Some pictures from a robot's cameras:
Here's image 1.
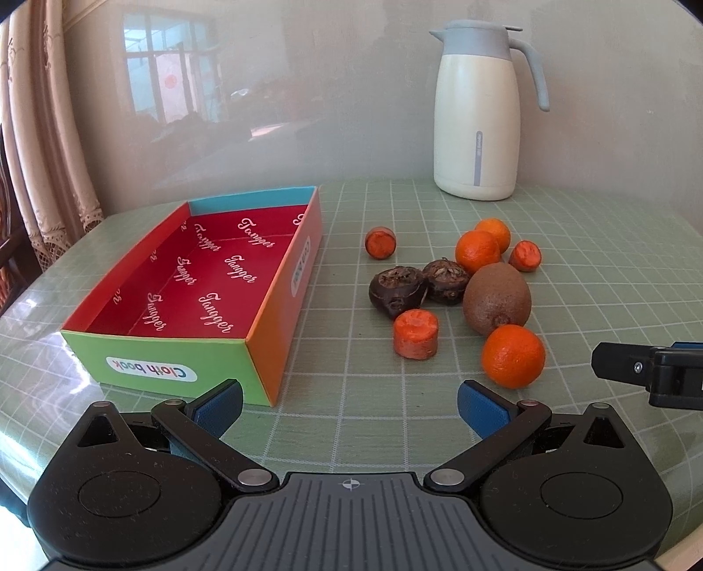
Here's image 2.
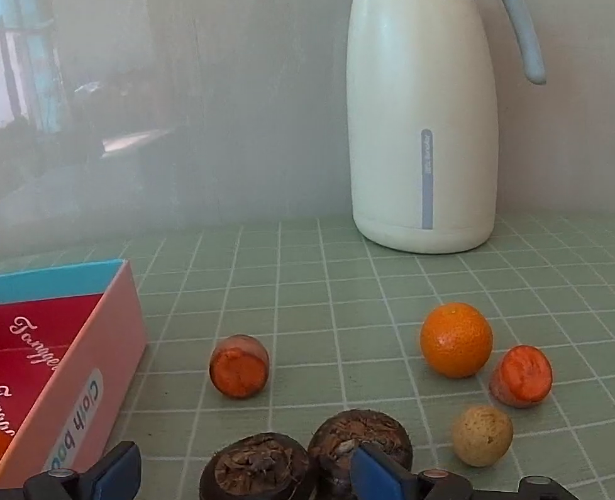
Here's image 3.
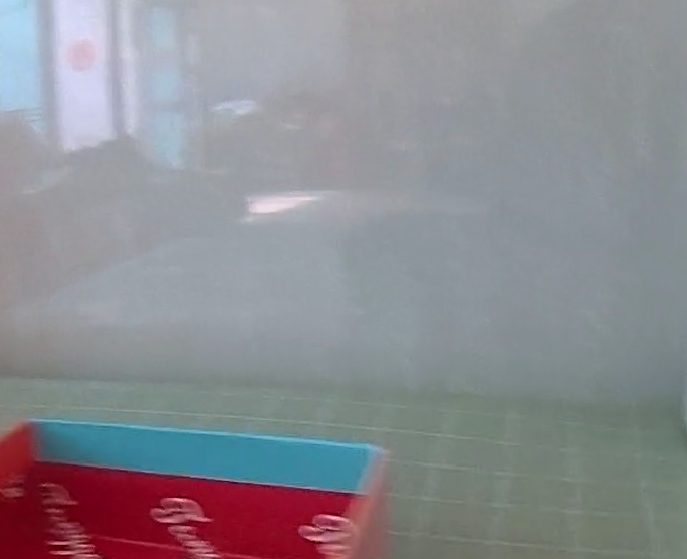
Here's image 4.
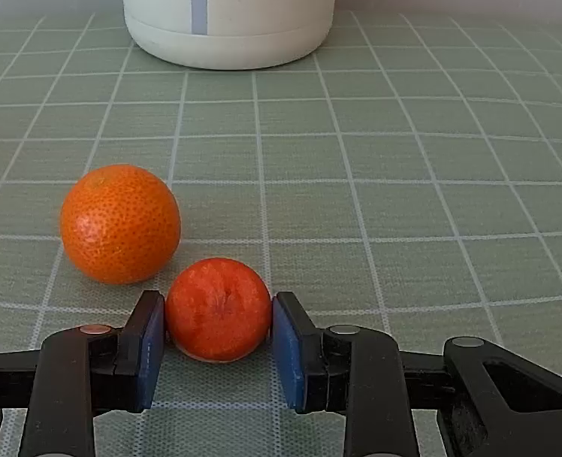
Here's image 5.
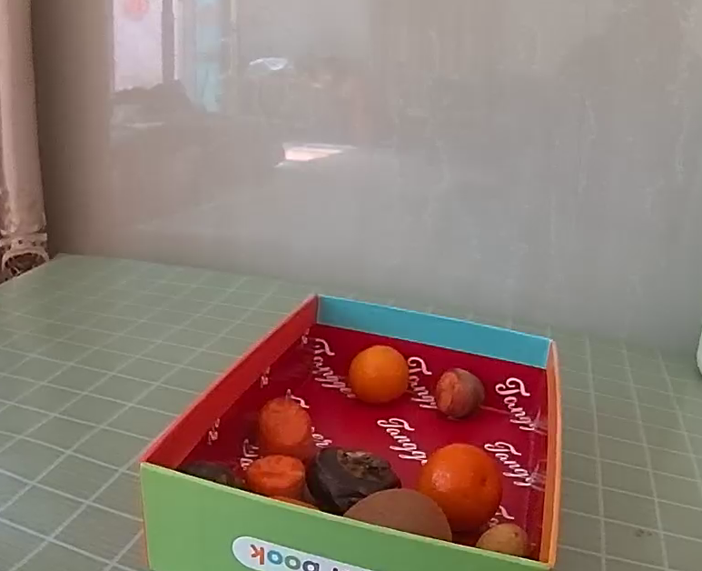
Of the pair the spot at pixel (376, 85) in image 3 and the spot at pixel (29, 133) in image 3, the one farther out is the spot at pixel (29, 133) in image 3.
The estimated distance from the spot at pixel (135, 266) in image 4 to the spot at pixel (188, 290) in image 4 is 3 centimeters.
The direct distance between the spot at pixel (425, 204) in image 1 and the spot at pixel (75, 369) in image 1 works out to 45 centimeters.
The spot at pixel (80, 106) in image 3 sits 55 centimeters from the camera.
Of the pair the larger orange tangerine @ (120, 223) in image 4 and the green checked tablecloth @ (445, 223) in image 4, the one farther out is the green checked tablecloth.
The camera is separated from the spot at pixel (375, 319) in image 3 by 52 centimeters.
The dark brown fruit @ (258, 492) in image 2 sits 14 centimeters from the camera.
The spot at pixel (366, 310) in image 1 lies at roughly 26 centimeters from the camera.
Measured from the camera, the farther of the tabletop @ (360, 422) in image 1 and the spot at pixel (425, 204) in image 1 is the spot at pixel (425, 204) in image 1.
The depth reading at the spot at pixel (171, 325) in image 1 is 26 centimeters.
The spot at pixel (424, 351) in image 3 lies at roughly 51 centimeters from the camera.
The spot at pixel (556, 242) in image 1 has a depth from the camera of 33 centimeters.
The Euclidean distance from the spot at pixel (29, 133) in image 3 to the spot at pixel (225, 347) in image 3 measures 24 centimeters.
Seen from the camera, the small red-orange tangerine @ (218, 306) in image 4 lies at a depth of 14 centimeters.
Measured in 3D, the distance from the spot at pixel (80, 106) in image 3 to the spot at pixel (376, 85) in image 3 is 23 centimeters.
